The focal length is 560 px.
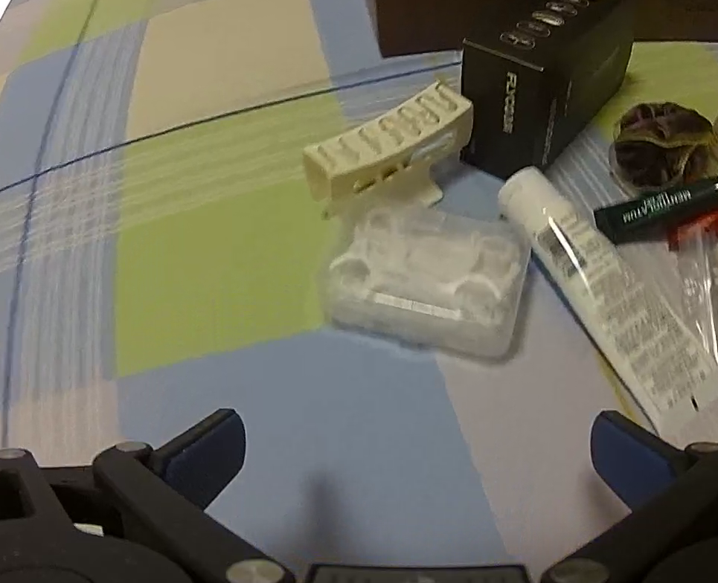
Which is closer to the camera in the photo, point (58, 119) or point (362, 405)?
point (362, 405)

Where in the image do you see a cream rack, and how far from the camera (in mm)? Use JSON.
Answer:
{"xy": [386, 148], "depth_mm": 255}

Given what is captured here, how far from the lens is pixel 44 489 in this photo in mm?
78

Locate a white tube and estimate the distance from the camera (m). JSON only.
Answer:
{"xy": [609, 282], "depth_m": 0.232}

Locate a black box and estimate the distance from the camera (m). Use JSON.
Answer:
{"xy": [550, 96], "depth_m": 0.245}

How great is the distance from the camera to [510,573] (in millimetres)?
59

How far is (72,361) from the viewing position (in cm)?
26.0

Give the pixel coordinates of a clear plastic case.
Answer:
[431,282]

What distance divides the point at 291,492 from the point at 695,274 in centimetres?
21.8

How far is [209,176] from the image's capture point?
1.039ft

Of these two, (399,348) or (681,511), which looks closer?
(681,511)

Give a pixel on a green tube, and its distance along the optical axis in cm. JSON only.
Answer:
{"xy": [669, 204], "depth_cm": 24.4}

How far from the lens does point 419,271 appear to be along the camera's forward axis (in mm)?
237

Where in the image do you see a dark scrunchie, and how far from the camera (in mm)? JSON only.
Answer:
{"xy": [661, 137], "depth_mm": 248}

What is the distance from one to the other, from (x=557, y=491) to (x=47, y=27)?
599 millimetres

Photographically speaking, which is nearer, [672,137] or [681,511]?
[681,511]

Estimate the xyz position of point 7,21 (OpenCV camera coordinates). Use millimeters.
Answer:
(-421, -306, 494)

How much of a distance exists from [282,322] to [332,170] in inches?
2.91

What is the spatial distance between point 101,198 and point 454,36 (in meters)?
0.257

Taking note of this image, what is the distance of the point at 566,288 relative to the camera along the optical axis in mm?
239

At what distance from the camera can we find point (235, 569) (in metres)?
0.063

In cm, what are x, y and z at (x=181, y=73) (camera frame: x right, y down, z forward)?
(-13.6, -16.1, 37.7)

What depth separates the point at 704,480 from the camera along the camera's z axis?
0.075 metres
